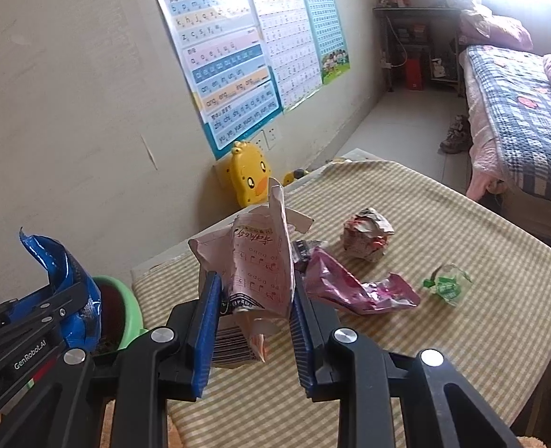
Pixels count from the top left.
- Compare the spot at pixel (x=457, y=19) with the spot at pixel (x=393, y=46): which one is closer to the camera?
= spot at pixel (x=457, y=19)
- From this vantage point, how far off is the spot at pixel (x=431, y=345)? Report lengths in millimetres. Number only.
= 268
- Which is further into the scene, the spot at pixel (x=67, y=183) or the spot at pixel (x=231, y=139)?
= spot at pixel (x=231, y=139)
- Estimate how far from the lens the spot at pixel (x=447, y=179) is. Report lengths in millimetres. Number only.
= 1150
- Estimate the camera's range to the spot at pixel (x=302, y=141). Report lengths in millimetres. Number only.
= 1239
